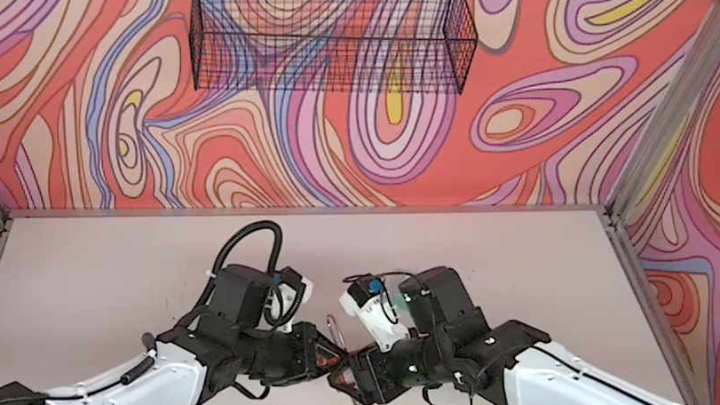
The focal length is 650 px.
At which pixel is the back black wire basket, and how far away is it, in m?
(334, 16), 0.998 m
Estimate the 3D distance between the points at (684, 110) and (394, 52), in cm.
50.4
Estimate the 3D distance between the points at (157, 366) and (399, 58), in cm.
69.9
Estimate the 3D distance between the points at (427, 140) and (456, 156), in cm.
6.7
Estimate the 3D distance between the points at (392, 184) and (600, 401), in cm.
75.9
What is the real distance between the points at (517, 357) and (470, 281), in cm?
54.0
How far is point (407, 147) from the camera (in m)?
1.191
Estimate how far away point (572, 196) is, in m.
1.284
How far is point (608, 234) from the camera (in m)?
1.238
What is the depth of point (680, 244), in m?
1.107
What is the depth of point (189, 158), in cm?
118.8
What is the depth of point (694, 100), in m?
1.071
